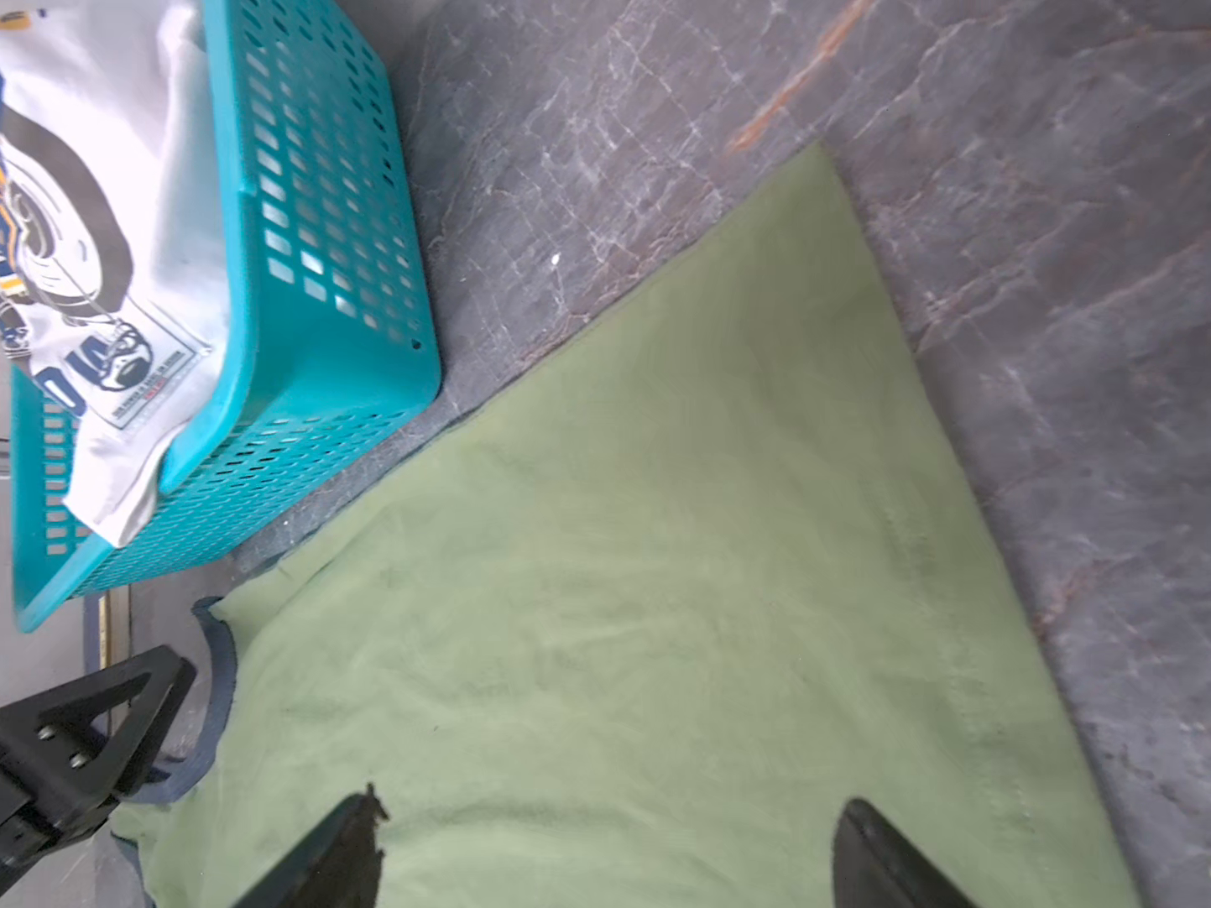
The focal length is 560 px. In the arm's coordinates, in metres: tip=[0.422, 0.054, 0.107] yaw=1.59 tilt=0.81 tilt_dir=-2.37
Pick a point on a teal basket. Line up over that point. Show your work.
Teal basket: pixel (331, 368)
Spot straight below the gripper: (799, 707)
Error right in the picture ≈ -0.150 m
Error up in the picture ≈ 0.107 m
Picture right, in the arm's axes = (cos(yaw), sin(yaw)) = (cos(1.59), sin(1.59)) = (-0.019, 1.000)
Picture up, in the arm's axes = (-sin(yaw), cos(yaw)) = (-1.000, -0.019)
Move = error right · picture right + error up · picture up = -0.150 · (-0.019, 1.000) + 0.107 · (-1.000, -0.019) = (-0.104, -0.152) m
Goal = tip + move = (0.422, 0.054) + (-0.104, -0.152) = (0.318, -0.098) m
Length of the move = √((-0.104)² + (-0.152)²) = 0.184 m
Already lined up (within 0.02 m)? 0.184 ≥ 0.02, so no
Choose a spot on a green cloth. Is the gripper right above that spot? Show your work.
Green cloth: pixel (661, 620)
Spot straight below the gripper: (799, 707)
Error right in the picture ≈ -0.048 m
Error up in the picture ≈ 0.022 m
Picture right, in the arm's axes = (cos(yaw), sin(yaw)) = (cos(1.59), sin(1.59)) = (-0.019, 1.000)
Picture up, in the arm's axes = (-sin(yaw), cos(yaw)) = (-1.000, -0.019)
Move = error right · picture right + error up · picture up = -0.048 · (-0.019, 1.000) + 0.022 · (-1.000, -0.019) = (-0.021, -0.048) m
Goal = tip + move = (0.422, 0.054) + (-0.021, -0.048) = (0.401, 0.006) m
Length of the move = √((-0.021)² + (-0.048)²) = 0.052 m
Lined up (within 0.02 m)? 0.052 ≥ 0.02, so no
